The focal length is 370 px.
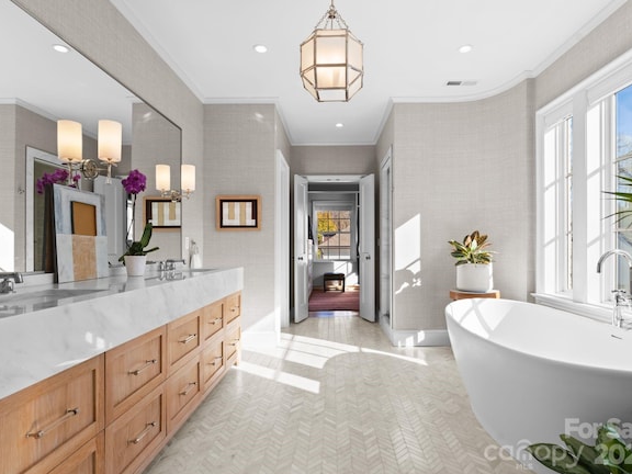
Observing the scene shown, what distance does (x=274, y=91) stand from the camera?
3898mm

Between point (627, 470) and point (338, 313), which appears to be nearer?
point (627, 470)

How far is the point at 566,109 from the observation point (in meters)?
3.00

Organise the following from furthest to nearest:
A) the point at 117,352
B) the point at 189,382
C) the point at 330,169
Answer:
1. the point at 330,169
2. the point at 189,382
3. the point at 117,352

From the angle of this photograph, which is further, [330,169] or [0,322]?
[330,169]

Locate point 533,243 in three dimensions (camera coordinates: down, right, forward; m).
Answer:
(0.06, 2.03, 3.40)

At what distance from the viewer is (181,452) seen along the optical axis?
2.05 metres

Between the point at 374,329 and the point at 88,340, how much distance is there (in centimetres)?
387

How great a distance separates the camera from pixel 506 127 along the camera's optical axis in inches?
145

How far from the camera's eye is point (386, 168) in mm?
4639

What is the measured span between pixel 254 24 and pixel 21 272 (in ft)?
7.12

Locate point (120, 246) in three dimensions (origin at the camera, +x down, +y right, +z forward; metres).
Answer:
(0.06, -1.31, 2.52)

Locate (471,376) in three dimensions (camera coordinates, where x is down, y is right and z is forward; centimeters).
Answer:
(80, 89, 210)

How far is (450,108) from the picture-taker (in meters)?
3.96

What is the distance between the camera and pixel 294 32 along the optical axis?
9.24ft

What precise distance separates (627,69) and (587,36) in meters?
0.53

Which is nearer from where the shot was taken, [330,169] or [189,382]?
[189,382]

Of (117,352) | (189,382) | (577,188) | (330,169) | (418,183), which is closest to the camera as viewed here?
(117,352)

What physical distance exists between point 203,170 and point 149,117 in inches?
50.1

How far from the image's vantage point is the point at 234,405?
8.59 feet

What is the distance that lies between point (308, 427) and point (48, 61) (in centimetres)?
246

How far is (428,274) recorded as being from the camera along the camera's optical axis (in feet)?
13.1

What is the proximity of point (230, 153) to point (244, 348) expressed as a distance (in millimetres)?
2105
